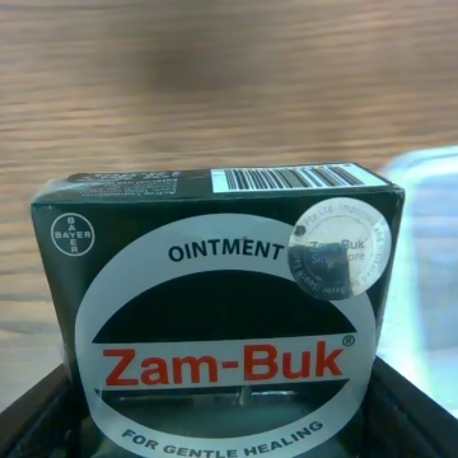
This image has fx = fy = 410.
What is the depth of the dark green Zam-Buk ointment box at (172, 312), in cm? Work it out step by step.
Physical span: about 5.6 cm
Edge pixels: (58, 314), (382, 309)
Span in the image = sqrt((382 - 58)^2 + (314 - 309)^2) = 324 px
Depth = focal length * physical span / span in the image = 410 * 5.6 / 324 = 7.1 cm
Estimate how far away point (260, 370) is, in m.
0.07
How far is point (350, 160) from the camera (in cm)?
26.3
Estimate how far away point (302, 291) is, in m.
0.07
